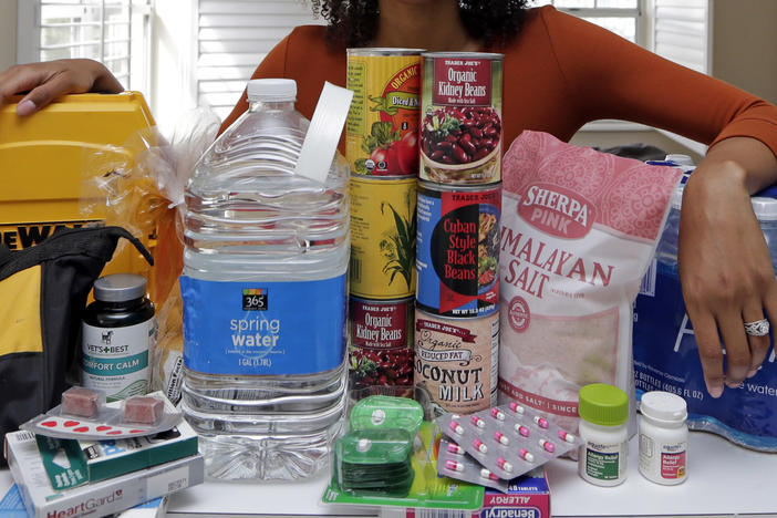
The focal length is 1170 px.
Input: Is the pill packet @ <105, 418> nearer than 100 centimeters to the camera or not?
Output: yes
Input: Work out how far the surface at <624, 261> is from the camera's viewpoint. [cm] Leave out the unit.
Output: 90.7
Input: What's the distance between the plastic gallon water jug @ <263, 296> and the pink and white salt bag @ <572, 268>, in cm? Leave out the unit.
Output: 24.1
Input: how far away is the vet's best comfort calm bottle @ <117, 338> from the camera in this shot
[cm] Leave out the unit.
Output: 91.1
Input: ok so the clear plastic bag @ <153, 219> and the plastic gallon water jug @ <263, 296>, which one is further away from the camera in this shot
Output: clear plastic bag
